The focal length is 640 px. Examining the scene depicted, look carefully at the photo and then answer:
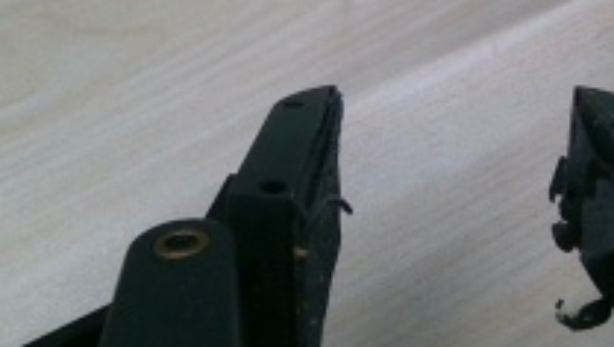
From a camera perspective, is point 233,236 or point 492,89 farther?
point 492,89

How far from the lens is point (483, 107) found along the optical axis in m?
0.161

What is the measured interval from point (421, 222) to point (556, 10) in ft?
0.252

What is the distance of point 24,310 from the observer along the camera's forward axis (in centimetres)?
14.9

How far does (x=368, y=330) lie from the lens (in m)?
0.140

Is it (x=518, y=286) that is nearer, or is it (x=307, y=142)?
(x=307, y=142)

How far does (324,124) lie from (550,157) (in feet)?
0.267

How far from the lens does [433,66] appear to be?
0.550 ft

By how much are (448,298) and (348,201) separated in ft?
0.105

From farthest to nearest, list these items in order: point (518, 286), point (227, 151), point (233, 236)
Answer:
point (227, 151), point (518, 286), point (233, 236)

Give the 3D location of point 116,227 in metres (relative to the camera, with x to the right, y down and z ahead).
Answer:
(-0.043, 0.012, 0.155)

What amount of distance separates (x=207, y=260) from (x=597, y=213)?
5.2 centimetres

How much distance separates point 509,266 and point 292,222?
84mm

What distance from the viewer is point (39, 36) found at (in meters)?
0.181

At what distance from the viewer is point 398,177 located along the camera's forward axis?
6.09 inches

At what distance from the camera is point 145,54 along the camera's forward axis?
0.577 feet

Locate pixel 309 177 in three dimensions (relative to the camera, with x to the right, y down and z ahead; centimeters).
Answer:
(0.1, 0.0, 8.4)

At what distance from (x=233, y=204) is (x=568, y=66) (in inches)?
4.82

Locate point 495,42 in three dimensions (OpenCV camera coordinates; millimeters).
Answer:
(52, -36, 169)

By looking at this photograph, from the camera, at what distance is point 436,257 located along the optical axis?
146 mm

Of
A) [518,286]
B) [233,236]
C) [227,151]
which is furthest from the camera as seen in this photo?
[227,151]

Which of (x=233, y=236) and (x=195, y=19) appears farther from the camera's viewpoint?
(x=195, y=19)

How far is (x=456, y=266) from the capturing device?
0.144 m
